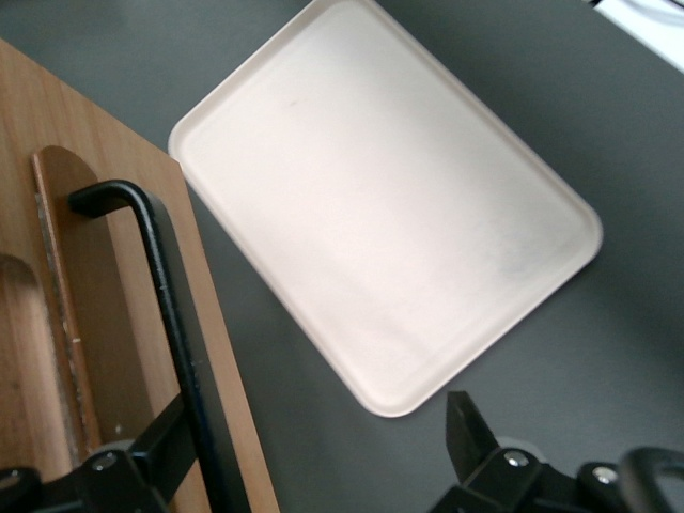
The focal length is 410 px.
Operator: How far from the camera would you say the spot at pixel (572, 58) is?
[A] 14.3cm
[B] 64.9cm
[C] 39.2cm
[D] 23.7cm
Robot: [C] 39.2cm
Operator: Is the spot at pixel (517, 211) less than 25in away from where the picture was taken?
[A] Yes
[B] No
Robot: [A] Yes
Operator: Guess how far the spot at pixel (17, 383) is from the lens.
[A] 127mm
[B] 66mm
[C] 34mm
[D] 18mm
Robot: [A] 127mm
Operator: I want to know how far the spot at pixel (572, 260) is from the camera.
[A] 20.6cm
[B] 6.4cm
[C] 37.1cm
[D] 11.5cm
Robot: [C] 37.1cm
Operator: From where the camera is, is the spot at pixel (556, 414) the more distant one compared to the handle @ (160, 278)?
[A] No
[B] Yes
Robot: [B] Yes
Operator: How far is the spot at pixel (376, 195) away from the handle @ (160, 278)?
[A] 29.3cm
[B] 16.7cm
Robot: [A] 29.3cm
